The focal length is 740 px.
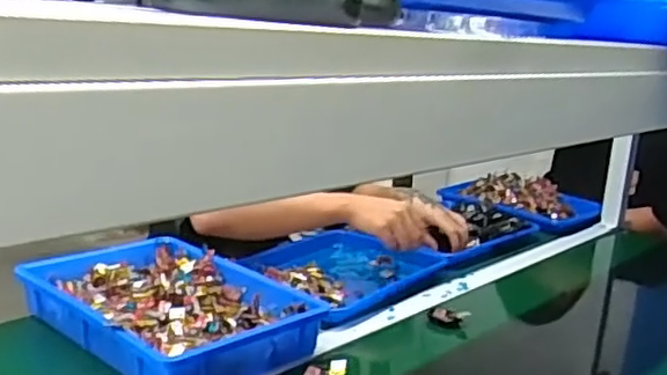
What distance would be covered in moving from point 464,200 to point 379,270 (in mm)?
419

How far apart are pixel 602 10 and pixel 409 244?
69.6cm

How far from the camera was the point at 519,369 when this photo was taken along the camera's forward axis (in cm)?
185.3

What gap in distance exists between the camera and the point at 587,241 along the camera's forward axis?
159.2 cm

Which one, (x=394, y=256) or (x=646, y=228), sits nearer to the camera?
(x=394, y=256)

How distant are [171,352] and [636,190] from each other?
1.331 metres

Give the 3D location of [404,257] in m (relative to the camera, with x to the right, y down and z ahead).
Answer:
(0.119, 0.117, 1.219)

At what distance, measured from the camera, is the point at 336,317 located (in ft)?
3.366

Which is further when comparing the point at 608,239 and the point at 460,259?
the point at 608,239

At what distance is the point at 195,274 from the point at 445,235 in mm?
473

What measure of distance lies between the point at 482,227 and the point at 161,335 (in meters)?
0.729

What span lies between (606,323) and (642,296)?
40.7cm

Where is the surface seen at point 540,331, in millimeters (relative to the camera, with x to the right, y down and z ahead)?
(513, 358, 1812)

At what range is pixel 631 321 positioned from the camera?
6.643 feet

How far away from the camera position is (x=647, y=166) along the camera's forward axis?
1.733 metres

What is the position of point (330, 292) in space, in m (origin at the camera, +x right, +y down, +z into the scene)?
(-0.004, 0.153, 1.073)

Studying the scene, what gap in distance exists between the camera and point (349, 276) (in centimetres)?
119.8

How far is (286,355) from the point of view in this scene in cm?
87.4

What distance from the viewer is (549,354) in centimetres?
177.6

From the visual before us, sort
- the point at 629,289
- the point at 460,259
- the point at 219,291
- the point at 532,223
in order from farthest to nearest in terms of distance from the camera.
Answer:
the point at 629,289 > the point at 532,223 > the point at 460,259 > the point at 219,291

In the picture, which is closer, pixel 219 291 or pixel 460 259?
pixel 219 291

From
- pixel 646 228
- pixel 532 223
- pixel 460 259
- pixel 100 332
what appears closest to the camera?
pixel 100 332

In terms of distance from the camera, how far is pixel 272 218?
1.120m
